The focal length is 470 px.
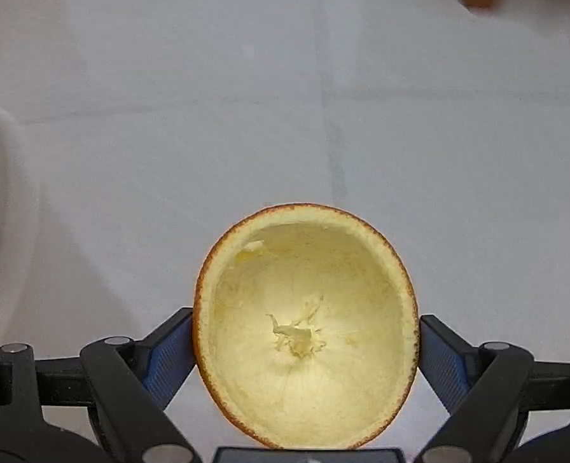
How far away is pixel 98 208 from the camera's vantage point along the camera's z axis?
1.752ft

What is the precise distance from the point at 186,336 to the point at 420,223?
1.415ft

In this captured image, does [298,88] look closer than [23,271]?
No

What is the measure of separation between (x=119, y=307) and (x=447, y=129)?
450mm

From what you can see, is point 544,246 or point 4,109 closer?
point 544,246

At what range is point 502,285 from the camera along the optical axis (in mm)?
473

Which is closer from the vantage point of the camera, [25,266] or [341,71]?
[25,266]

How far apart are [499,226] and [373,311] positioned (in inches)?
17.32

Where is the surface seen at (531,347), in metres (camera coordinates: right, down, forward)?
(0.253, 0.123, 0.436)

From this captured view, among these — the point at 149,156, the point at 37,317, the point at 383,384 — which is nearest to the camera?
the point at 383,384

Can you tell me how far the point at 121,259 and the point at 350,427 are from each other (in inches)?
16.98

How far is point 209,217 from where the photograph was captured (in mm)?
526

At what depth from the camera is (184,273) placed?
1.615ft

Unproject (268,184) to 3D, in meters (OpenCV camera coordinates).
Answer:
(-0.019, -0.054, 0.545)

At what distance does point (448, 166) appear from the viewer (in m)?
0.551

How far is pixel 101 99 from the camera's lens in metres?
0.623

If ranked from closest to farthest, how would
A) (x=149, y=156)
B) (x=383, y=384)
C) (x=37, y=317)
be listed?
(x=383, y=384) < (x=37, y=317) < (x=149, y=156)

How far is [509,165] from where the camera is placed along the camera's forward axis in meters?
0.551

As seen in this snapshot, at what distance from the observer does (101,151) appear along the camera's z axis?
57.8cm

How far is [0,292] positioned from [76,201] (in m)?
0.187

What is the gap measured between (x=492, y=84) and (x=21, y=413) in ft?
2.291

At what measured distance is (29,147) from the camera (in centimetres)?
58.4

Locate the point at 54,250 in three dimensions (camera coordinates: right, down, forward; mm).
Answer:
(-268, 25, 507)
